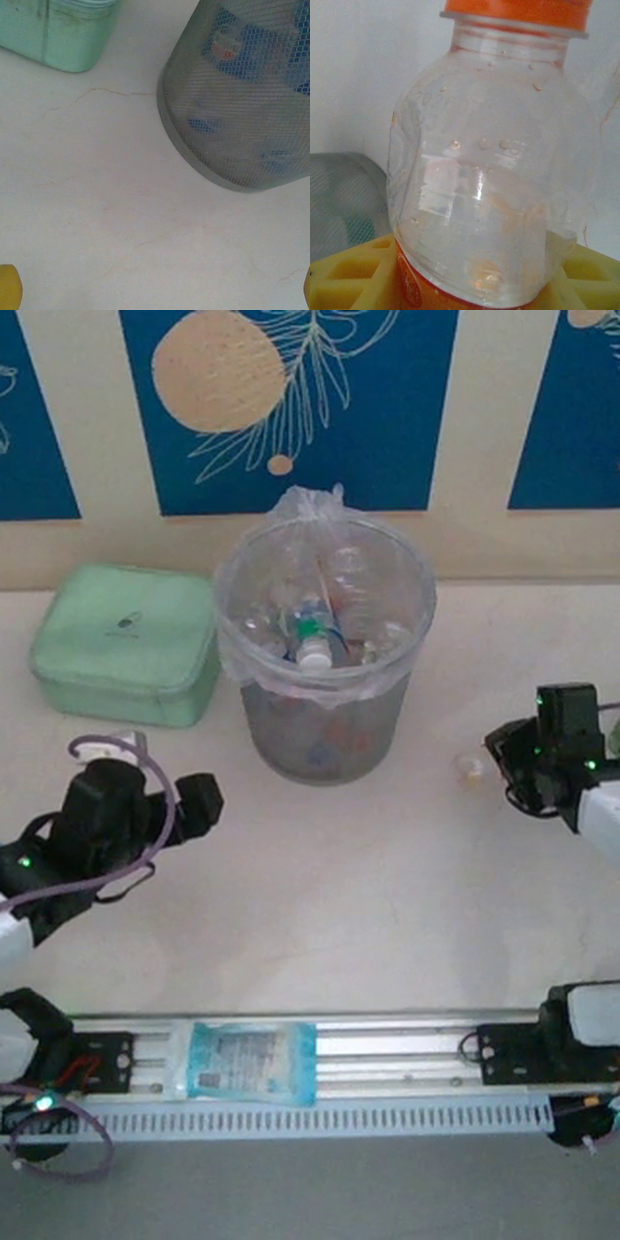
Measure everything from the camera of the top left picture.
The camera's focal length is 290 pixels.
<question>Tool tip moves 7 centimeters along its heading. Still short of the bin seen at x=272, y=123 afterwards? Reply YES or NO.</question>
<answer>YES.</answer>
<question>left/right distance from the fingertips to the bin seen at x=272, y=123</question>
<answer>Right by 8.9 centimeters.</answer>
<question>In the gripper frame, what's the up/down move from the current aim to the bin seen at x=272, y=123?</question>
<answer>Up by 1.0 centimeters.</answer>
